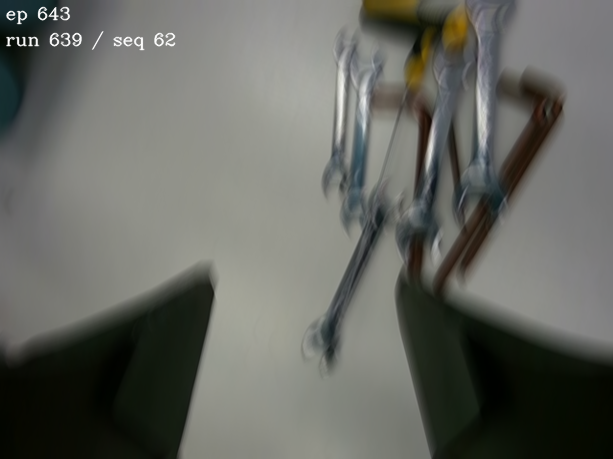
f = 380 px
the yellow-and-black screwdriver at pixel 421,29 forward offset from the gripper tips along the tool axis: 19.9 cm
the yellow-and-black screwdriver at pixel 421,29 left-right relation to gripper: right
